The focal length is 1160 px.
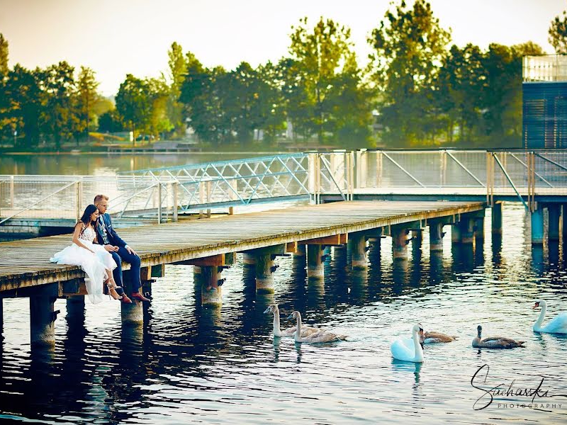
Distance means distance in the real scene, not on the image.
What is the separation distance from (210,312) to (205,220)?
663 cm

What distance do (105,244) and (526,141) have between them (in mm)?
36513

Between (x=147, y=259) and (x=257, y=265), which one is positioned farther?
(x=257, y=265)

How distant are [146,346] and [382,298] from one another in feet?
26.3

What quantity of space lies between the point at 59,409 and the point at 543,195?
2367cm

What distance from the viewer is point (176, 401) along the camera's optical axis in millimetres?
18754

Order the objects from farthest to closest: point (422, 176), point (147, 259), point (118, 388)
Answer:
1. point (422, 176)
2. point (147, 259)
3. point (118, 388)

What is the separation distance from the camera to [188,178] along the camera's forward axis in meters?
42.1

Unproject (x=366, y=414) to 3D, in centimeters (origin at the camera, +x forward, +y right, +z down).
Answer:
(1796, 128, 313)

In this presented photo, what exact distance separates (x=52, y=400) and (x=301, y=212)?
56.2 feet

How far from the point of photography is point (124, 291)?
2335 centimetres

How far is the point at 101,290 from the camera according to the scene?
21243mm

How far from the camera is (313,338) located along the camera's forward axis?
23.0 m

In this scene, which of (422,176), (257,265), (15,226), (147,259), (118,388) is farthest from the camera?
(422,176)

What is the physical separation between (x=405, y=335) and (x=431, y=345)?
1095 mm

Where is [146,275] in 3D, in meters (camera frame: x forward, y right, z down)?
(23.84, -2.82, 1.31)

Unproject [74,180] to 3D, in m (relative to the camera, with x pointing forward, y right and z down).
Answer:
(34.83, -6.31, -0.95)

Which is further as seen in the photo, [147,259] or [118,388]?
[147,259]

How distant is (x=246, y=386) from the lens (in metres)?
19.6

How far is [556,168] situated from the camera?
139 ft

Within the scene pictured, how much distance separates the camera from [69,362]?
21.4 meters

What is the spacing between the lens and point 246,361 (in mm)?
21496

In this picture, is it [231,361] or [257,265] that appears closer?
[231,361]
